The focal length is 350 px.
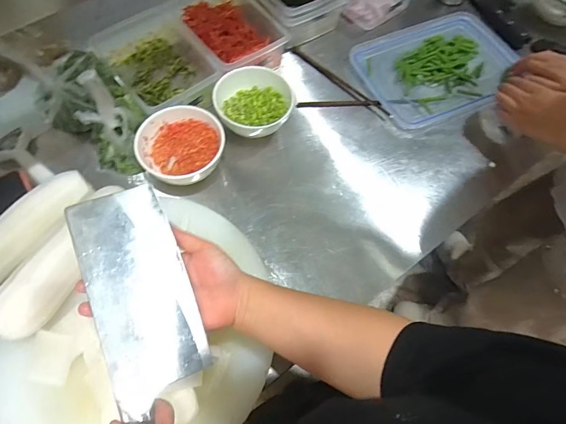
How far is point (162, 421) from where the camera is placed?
0.292 m

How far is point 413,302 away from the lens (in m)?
1.305

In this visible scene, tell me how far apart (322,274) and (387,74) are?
431 millimetres

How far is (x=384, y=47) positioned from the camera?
73.7 centimetres

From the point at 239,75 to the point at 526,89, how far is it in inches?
19.27

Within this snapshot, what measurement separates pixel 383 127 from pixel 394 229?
0.201m

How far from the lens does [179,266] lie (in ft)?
1.140

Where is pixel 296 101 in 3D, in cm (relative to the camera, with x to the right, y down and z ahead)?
(2.4, -21.7, 70.0)

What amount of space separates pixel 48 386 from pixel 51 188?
0.878 feet

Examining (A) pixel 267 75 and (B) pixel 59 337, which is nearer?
(B) pixel 59 337

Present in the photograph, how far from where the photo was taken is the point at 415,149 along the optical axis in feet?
2.157

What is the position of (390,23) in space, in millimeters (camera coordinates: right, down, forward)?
(251, -445, 851)

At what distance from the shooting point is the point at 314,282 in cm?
53.4

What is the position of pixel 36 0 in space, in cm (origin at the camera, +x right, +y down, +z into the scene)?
(-45.3, -38.9, 62.8)

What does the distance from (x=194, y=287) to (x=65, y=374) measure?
0.788 ft

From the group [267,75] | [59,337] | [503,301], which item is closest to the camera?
[59,337]

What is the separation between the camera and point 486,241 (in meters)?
1.124

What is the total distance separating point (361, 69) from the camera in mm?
712

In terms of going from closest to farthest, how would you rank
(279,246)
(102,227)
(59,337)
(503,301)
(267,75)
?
(102,227), (59,337), (279,246), (267,75), (503,301)

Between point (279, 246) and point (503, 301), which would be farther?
point (503, 301)

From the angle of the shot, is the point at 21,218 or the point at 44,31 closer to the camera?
the point at 21,218

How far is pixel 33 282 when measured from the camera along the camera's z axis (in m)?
0.408

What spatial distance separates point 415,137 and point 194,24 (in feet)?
1.620
